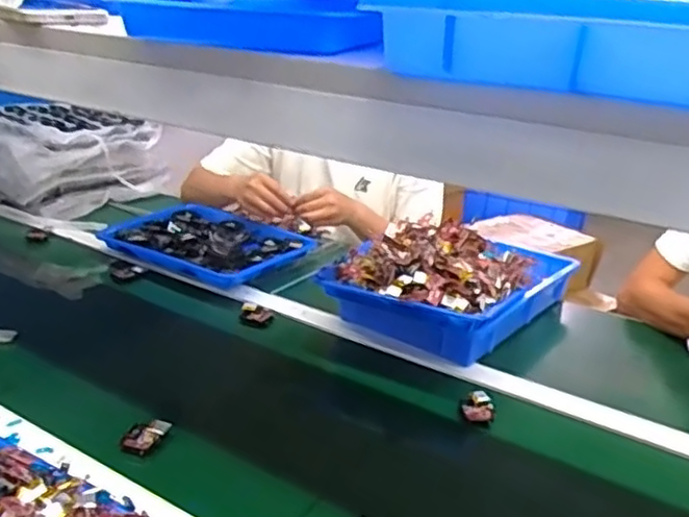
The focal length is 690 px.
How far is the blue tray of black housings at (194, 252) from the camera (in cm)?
118.7
